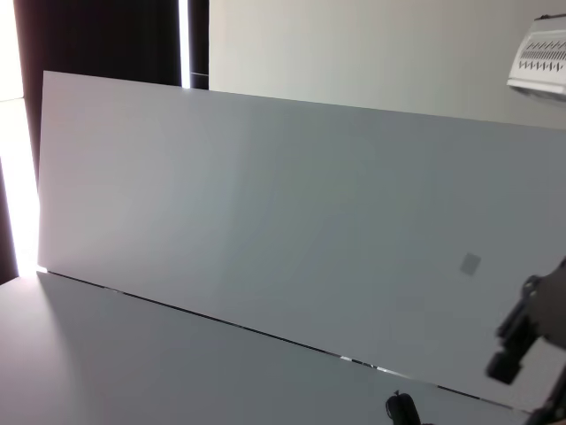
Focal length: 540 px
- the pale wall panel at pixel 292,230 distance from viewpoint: 86.7 cm
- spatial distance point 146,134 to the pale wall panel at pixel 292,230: 30.7 cm
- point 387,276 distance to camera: 82.0 cm
